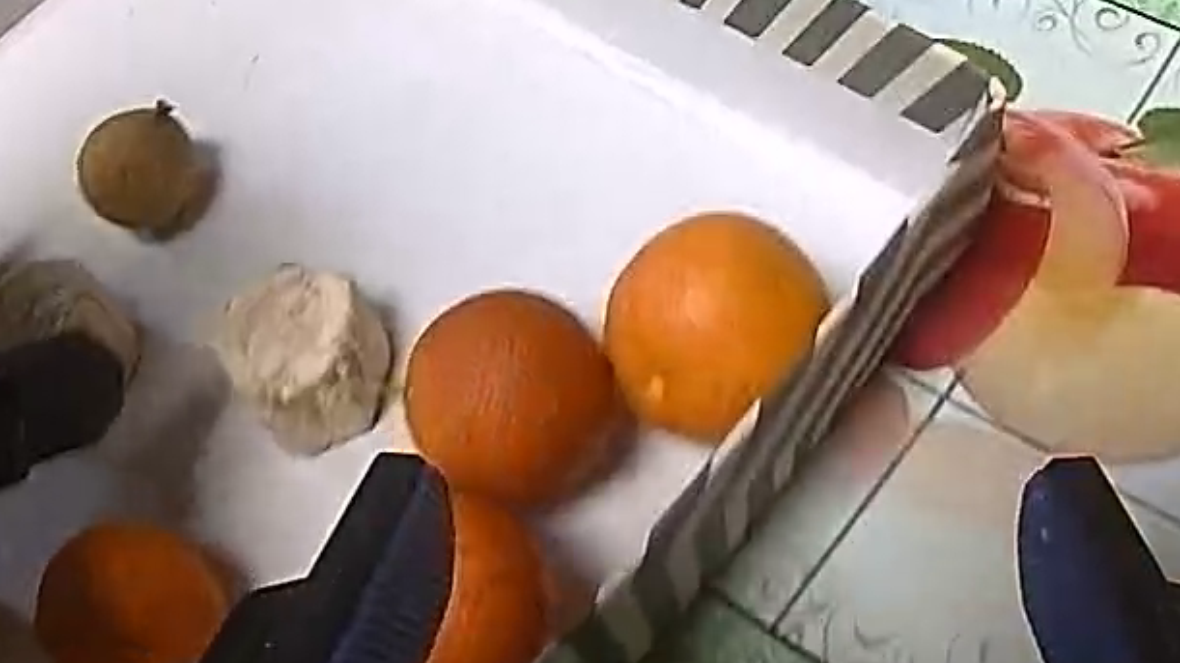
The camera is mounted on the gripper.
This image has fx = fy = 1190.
**How far does the camera sit from the orange seen at column 713, row 310? [cm] Roughly is fine. Just the number.**
16

**I'm about to grab the orange seen at column 713, row 310. How wide is it? [cm] Roughly is fine. Just the number.**
3

